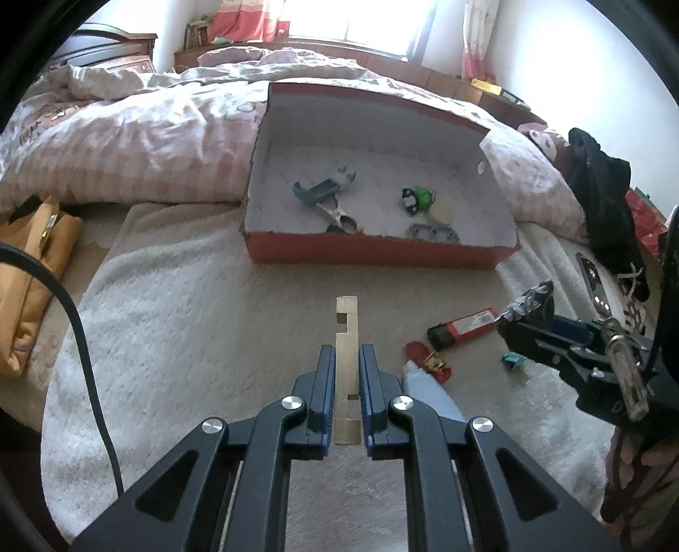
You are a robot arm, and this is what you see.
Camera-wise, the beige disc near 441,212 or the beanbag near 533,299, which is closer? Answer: The beanbag.
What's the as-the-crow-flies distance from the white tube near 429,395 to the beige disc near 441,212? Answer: Approximately 20.6cm.
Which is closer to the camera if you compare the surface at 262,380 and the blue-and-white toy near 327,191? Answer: The surface at 262,380.
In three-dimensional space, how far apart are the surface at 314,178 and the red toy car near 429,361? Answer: Approximately 21.9cm.
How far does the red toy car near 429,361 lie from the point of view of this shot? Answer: Approximately 16.7cm.
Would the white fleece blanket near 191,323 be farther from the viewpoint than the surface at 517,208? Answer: No.
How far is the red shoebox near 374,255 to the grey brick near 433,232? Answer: Approximately 8.7cm.
